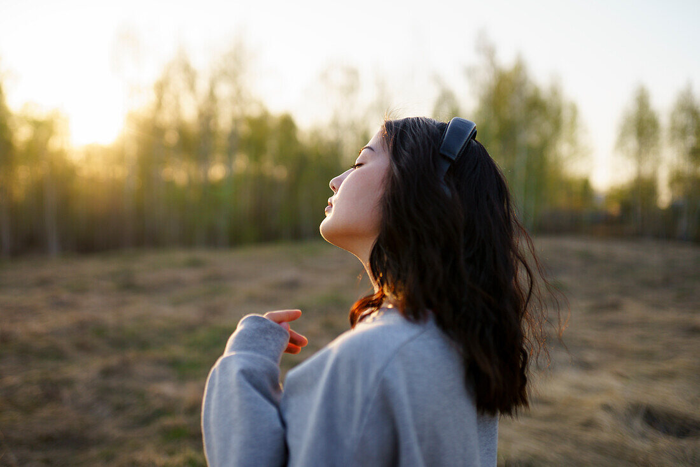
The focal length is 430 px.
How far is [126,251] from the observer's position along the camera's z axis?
16.2 metres

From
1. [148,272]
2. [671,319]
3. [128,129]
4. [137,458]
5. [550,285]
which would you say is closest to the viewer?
[550,285]

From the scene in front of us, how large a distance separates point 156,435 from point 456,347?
3224 millimetres

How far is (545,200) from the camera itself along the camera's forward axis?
21.9 metres

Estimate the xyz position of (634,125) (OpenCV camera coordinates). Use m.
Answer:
(13.74, -5.20, 20.62)

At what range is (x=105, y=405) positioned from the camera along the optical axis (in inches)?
147

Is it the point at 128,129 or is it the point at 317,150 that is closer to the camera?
the point at 128,129

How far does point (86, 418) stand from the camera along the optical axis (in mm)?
3457

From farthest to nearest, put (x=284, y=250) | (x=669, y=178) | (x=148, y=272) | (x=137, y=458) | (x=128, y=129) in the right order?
1. (x=669, y=178)
2. (x=128, y=129)
3. (x=284, y=250)
4. (x=148, y=272)
5. (x=137, y=458)

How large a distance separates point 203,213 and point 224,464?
65.0 feet

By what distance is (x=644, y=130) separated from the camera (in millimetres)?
20500

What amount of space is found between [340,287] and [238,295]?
2.27 meters

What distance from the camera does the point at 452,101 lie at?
16609 mm

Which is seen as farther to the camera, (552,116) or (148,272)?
(552,116)

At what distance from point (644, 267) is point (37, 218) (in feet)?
74.2

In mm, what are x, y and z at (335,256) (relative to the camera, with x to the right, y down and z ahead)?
(-451, 721, 13430)

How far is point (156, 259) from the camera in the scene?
41.6 feet

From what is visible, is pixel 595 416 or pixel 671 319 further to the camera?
pixel 671 319

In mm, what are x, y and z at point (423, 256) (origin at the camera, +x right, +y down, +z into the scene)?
(152, 47, 884)

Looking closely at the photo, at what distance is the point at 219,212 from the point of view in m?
19.9

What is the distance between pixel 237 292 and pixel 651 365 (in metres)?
6.77

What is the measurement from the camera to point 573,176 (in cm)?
2311

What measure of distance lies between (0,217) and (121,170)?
15.8ft
